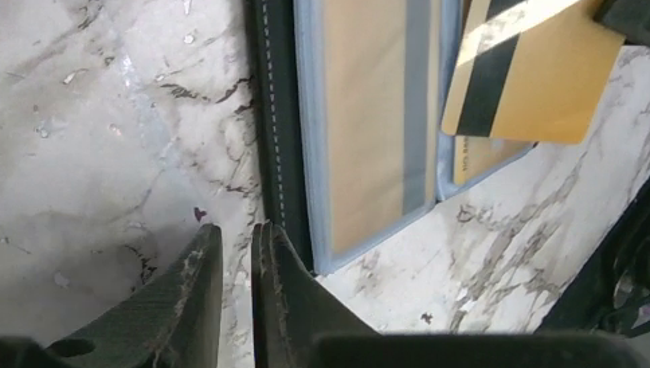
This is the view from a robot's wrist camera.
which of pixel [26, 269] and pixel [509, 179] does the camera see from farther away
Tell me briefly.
Between pixel [26, 269] and pixel [509, 179], the object deeper in the scene is pixel [509, 179].
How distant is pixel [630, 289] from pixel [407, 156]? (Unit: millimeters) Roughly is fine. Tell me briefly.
Pixel [407, 156] and pixel [630, 289] are 298mm apart.
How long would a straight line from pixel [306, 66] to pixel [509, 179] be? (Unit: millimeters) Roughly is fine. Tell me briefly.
The distance separating pixel [306, 66] and pixel [509, 179] is roughly 153mm.
